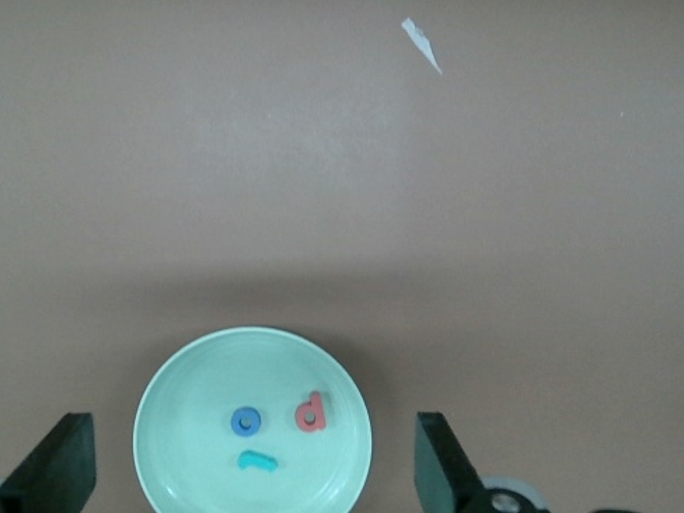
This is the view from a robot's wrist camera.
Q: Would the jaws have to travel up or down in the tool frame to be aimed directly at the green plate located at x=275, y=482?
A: down
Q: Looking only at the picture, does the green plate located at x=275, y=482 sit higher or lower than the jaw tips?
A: lower
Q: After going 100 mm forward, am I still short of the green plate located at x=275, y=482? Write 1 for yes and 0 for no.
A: 1
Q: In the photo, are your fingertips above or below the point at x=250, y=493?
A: above
